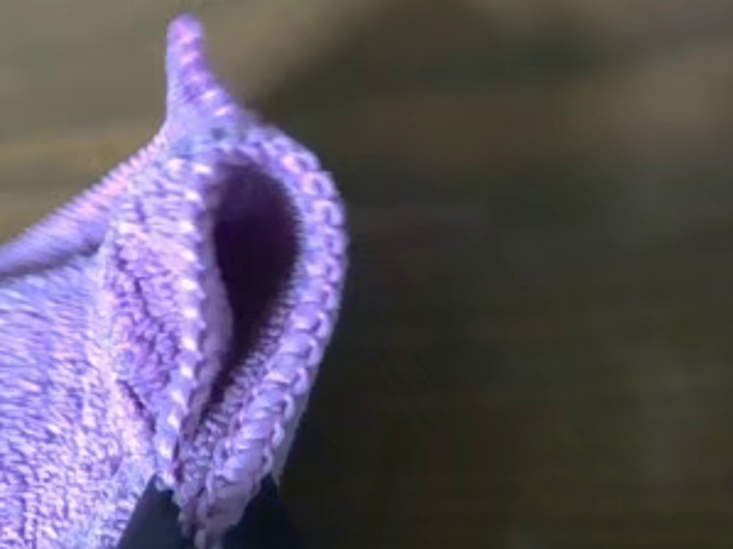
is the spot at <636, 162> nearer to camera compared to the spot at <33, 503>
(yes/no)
yes
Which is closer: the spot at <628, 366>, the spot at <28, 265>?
the spot at <628, 366>
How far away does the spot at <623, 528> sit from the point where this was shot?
11.9 cm
